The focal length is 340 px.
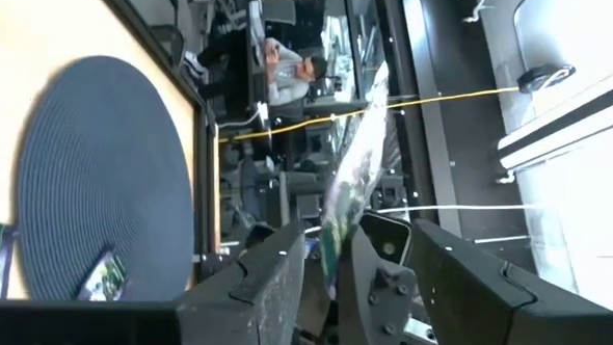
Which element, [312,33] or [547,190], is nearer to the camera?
[547,190]

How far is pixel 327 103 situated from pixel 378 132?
3.00 m

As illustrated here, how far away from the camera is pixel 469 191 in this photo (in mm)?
2941

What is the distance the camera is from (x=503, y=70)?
10.078ft

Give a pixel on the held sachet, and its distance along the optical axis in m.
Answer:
(355, 161), 0.142 m

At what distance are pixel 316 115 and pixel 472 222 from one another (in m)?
1.67

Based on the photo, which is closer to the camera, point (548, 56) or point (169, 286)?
point (169, 286)

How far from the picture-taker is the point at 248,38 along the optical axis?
6.335 ft

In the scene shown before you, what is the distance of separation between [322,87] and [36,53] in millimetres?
3047

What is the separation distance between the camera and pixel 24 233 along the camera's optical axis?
0.27 metres

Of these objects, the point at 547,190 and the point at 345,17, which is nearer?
the point at 547,190

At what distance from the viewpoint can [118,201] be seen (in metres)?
0.40

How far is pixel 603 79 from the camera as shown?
1.85m

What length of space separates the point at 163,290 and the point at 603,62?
3.02 meters

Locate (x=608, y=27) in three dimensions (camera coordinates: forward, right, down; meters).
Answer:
(2.211, 2.054, -0.987)

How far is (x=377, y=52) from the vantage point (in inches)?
131.34

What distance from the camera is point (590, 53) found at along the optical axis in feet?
7.63

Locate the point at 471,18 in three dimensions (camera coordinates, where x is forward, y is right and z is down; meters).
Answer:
(3.268, 1.634, -1.530)
